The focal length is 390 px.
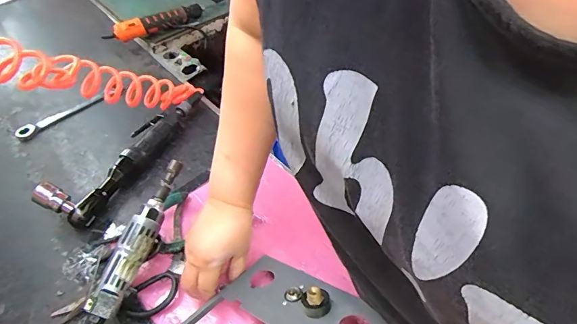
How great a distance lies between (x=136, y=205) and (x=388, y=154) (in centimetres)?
53.5

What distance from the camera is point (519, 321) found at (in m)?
0.143

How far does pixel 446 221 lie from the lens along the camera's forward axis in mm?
150

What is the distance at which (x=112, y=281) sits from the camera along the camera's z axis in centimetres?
46.6

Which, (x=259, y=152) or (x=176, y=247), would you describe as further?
(x=176, y=247)

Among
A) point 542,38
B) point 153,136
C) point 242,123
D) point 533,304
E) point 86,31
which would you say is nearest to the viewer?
point 542,38

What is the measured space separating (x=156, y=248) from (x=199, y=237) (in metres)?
0.100

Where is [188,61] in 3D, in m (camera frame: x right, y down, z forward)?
(-0.229, -0.232, 0.901)

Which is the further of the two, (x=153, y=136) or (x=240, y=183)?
(x=153, y=136)

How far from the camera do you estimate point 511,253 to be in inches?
5.15

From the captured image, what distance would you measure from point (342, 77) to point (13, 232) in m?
0.594

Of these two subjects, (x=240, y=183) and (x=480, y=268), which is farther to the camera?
(x=240, y=183)

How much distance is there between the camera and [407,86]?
0.155 meters

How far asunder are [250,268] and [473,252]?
1.291 ft

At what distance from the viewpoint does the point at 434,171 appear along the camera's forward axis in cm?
15.0

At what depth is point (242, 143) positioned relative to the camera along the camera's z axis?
0.456m

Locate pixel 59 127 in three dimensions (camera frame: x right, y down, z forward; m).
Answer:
(-0.434, -0.066, 0.744)

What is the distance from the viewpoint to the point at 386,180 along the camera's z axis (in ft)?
0.610

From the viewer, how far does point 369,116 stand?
184mm

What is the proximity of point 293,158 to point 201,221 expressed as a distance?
0.253 meters

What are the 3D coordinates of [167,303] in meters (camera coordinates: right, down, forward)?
(-0.151, 0.177, 0.489)

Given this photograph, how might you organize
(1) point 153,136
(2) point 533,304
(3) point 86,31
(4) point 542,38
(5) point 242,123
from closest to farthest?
1. (4) point 542,38
2. (2) point 533,304
3. (5) point 242,123
4. (1) point 153,136
5. (3) point 86,31

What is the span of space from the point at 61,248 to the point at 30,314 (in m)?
0.096
